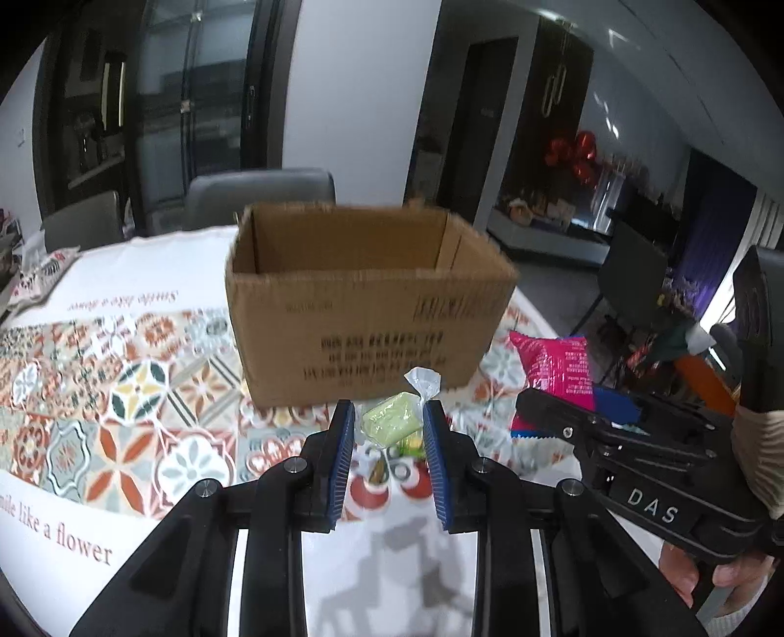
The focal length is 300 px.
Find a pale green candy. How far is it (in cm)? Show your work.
Location: (390, 421)
Endpoints: (367, 436), (417, 405)
Span in pixels = sqrt((417 - 367)^2 + (436 - 405)^2) = 59 px
True span ≈ 2.6 cm
Depth = focal length * true span / span in pixels = 300 * 2.6 / 59 = 13.2 cm
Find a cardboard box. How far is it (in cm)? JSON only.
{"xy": [341, 299], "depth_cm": 20.5}
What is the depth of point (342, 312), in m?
0.213
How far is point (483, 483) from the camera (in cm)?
7.0
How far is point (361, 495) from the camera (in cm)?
23.0
